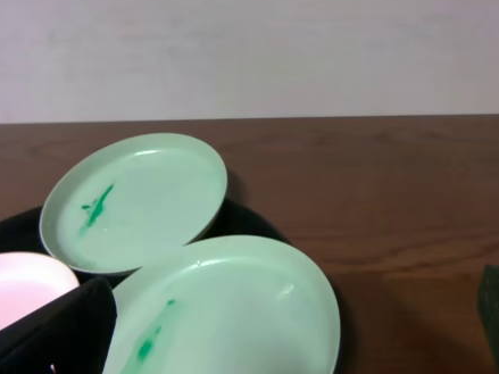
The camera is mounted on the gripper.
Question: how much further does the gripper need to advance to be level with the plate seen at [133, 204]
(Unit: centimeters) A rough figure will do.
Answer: roughly 26 cm

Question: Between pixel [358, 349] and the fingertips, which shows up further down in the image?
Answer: pixel [358, 349]

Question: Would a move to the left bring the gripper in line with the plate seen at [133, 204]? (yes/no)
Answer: yes

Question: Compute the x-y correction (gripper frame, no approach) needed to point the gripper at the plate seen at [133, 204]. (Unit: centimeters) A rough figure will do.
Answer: left 16 cm; down 12 cm

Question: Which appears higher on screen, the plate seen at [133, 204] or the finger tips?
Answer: the plate seen at [133, 204]

